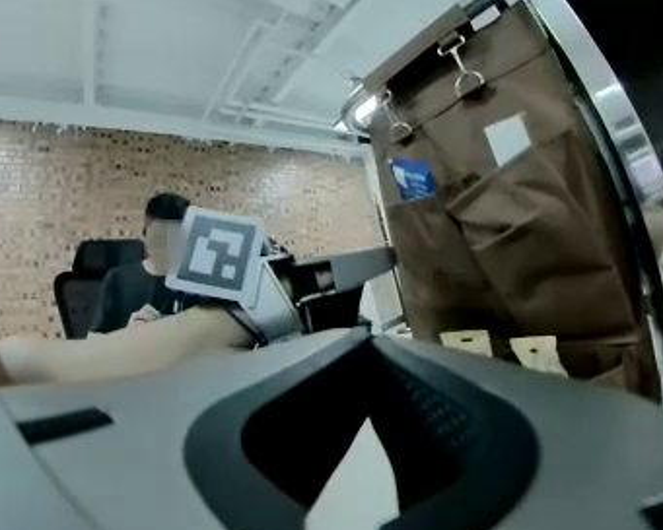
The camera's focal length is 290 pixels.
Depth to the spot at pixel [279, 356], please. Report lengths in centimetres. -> Depth: 9.6 cm.
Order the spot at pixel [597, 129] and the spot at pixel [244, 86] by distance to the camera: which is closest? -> The closer one is the spot at pixel [597, 129].
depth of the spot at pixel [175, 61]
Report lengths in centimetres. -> 205.5 cm.
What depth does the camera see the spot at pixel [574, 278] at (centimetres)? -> It's 19.4 cm away.
